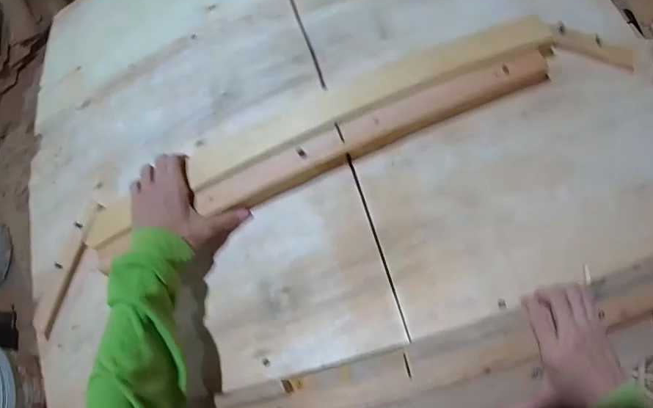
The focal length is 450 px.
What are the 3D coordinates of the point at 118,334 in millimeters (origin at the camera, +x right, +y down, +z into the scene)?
(-194, 114, 371)

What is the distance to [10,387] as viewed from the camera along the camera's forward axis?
39.67 inches

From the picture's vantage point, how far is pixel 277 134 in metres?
0.565

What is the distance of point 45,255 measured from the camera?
21.91 inches

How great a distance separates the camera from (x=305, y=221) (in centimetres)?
52.0

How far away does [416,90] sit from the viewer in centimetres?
50.7

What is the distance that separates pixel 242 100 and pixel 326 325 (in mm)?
314

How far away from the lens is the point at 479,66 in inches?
19.87

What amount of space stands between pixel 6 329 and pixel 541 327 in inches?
71.87

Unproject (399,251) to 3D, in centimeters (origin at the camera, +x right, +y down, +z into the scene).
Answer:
(8.0, 5.2, 48.9)

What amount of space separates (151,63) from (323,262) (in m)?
0.429

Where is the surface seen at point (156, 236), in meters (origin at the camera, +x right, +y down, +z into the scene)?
(-0.182, 0.031, 0.459)

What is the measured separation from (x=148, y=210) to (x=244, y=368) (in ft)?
0.692

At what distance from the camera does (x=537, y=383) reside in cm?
41.1

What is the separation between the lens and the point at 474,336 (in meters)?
0.418

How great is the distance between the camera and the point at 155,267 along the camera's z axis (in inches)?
17.09

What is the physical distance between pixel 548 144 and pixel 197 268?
450 mm
